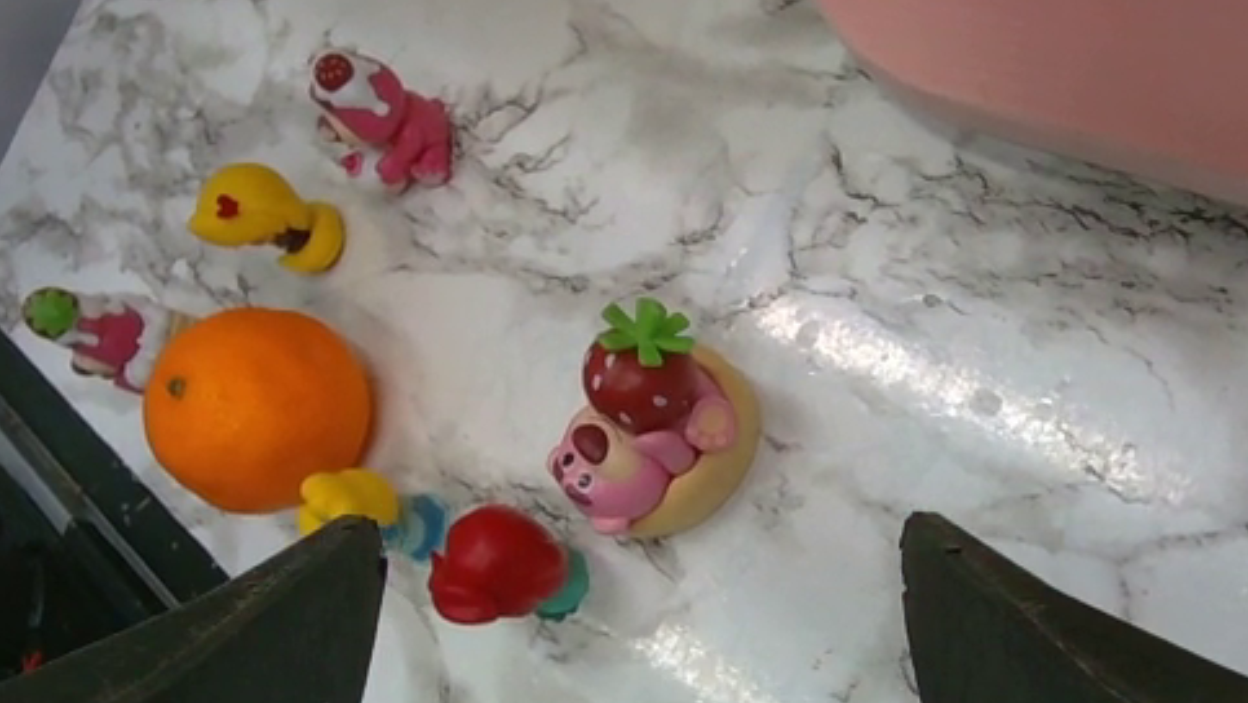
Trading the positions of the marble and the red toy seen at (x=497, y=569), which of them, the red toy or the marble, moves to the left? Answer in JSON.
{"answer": "the marble"}
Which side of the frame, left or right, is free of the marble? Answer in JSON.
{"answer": "left"}
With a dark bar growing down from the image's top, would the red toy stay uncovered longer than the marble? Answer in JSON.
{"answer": "yes"}
